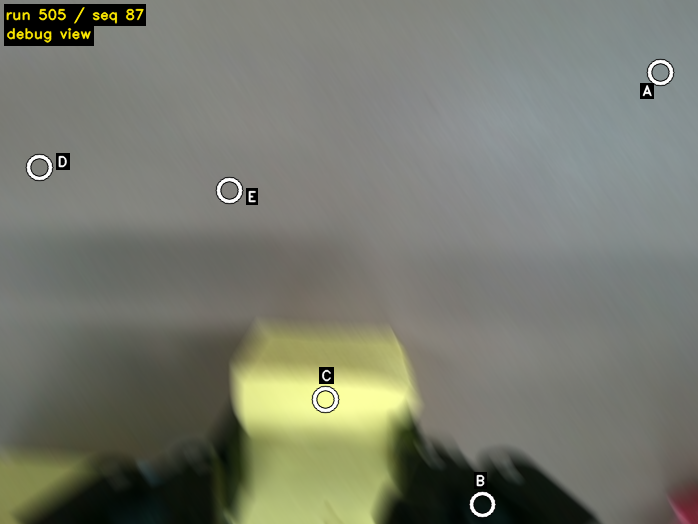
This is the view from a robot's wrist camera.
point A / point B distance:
17.9cm
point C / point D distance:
15.8cm
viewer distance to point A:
17.0cm
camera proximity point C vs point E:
point C
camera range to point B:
10.2cm
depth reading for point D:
18.0cm
